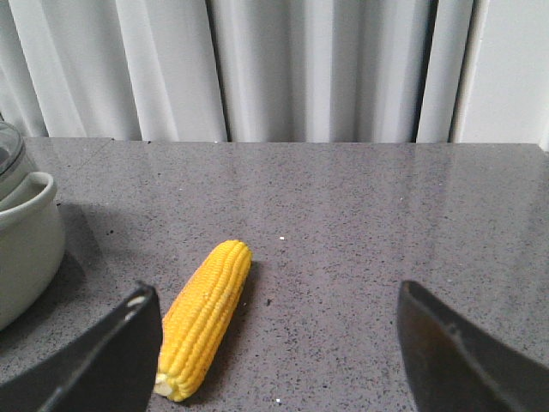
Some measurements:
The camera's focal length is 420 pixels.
**Question:** remaining gripper advance to the corn seen at (204, 317)?
A: 0.18 m
B: 0.38 m
**Answer:** A: 0.18 m

**Question:** Gripper needs to face the corn seen at (204, 317). What's the shift across and up/down?
A: 0.06 m right, 0.13 m down
B: 0.06 m right, 0.13 m up
C: 0.06 m left, 0.13 m down
D: 0.06 m left, 0.13 m up
**Answer:** C: 0.06 m left, 0.13 m down

